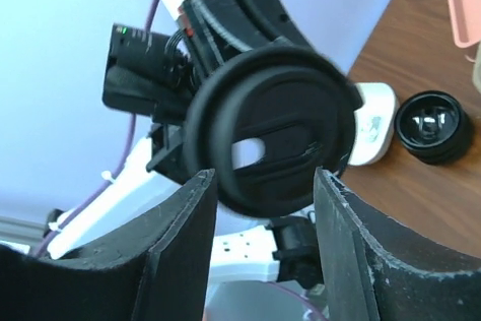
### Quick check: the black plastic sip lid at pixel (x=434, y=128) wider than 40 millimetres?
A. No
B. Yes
B

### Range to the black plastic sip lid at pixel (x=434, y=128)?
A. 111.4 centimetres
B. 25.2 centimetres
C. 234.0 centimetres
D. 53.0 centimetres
D

